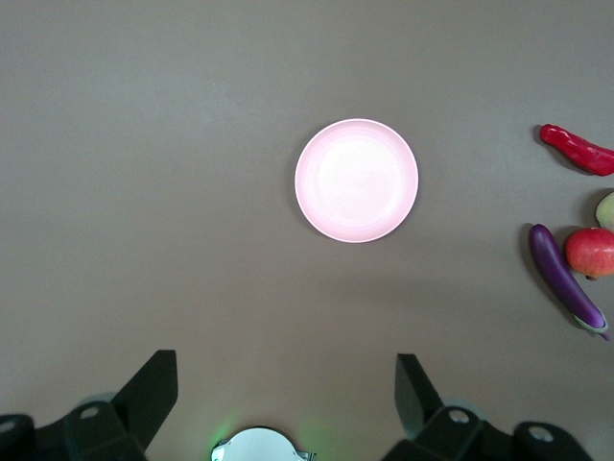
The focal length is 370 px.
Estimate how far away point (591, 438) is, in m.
0.709
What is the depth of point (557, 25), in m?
0.575
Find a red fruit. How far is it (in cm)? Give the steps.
Position in the image: (589, 247)
Endpoints: (589, 229), (589, 278)
Apparent span = 278 - 229 = 49 px
True span: about 8.3 cm
Depth = focal length * true span / apparent span = 370 * 8.3 / 49 = 62.7 cm
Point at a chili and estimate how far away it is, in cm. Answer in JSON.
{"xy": [596, 158], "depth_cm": 57.9}
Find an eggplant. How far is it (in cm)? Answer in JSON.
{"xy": [551, 263], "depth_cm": 60.9}
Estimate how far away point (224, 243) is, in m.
0.647
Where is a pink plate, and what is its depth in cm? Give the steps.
Position in the image: (357, 170)
Endpoints: (356, 119), (356, 242)
Apparent span = 242 - 119 = 123 px
True span: about 19.8 cm
Depth = focal length * true span / apparent span = 370 * 19.8 / 123 = 59.6 cm
